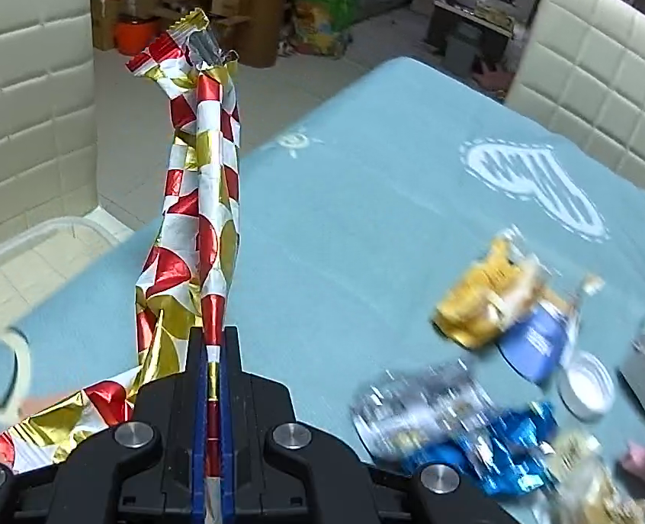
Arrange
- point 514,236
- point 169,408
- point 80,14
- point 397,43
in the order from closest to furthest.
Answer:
point 169,408 < point 514,236 < point 80,14 < point 397,43

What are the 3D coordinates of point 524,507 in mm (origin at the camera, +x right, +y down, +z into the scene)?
(104, 117, 192)

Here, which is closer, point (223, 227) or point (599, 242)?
point (223, 227)

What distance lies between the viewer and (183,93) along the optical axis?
169 millimetres

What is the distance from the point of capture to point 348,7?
2.38m

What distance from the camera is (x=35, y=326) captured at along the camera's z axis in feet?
0.62

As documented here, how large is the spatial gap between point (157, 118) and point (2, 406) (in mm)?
1725

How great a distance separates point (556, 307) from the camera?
0.29 metres

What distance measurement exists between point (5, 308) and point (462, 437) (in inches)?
21.87

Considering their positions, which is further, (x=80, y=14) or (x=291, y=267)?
(x=80, y=14)

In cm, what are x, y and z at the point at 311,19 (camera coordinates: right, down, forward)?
(-0.9, -130.3, 231.9)

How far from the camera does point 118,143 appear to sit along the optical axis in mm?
1518

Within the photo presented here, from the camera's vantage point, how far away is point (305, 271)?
260 mm

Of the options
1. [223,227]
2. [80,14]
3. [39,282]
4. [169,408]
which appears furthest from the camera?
[39,282]

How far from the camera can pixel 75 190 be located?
0.60 meters

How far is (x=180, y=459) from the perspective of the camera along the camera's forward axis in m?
0.07

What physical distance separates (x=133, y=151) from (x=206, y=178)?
5.102 ft

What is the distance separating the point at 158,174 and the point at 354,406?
140.7 cm

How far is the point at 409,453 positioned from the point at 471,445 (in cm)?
2.6

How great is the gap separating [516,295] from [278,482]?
21.7 cm

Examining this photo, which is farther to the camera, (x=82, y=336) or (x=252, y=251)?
(x=252, y=251)

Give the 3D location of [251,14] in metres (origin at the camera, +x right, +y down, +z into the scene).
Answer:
(-0.297, -1.184, 2.024)

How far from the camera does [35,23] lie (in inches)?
15.75
